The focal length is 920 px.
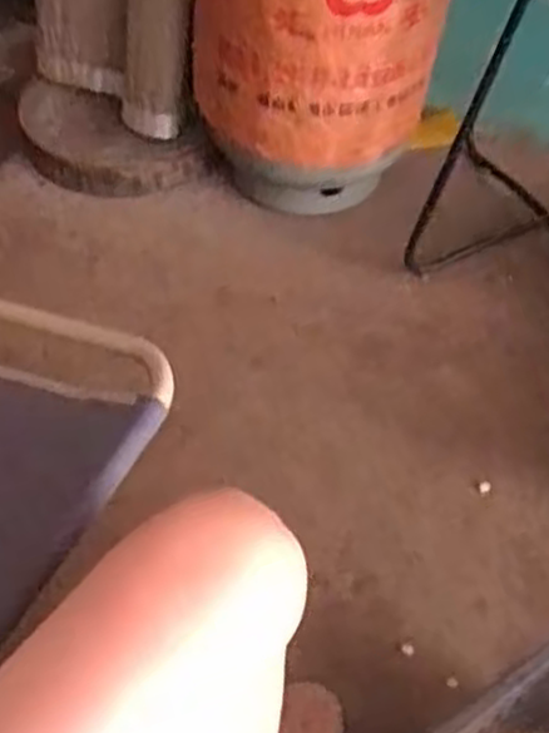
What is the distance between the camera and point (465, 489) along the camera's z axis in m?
1.07

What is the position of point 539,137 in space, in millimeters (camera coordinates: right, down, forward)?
(433, -373, 1530)

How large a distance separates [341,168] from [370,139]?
0.06m

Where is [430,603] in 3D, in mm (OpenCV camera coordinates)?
(166, 254, 982)

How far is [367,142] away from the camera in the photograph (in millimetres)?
1252

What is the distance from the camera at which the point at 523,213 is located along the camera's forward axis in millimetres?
1371

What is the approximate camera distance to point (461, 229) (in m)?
1.31

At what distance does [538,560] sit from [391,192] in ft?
1.87

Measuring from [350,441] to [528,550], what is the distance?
0.783ft

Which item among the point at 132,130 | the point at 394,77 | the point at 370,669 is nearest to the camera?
the point at 370,669

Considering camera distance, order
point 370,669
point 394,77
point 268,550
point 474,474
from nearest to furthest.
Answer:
1. point 268,550
2. point 370,669
3. point 474,474
4. point 394,77

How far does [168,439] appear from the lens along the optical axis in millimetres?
1107

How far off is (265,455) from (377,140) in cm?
46.2

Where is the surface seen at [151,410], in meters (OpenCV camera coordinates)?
(-0.089, 0.032, 0.660)

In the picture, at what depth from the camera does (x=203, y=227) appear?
1332 mm

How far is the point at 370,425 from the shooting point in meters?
1.13

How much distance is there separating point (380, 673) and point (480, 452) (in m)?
0.30

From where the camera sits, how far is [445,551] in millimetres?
1024

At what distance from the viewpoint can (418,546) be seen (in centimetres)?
102.7

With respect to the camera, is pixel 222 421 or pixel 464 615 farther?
pixel 222 421

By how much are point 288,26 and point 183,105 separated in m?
0.30

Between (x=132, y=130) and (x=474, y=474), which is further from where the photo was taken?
(x=132, y=130)

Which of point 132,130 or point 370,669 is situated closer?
point 370,669
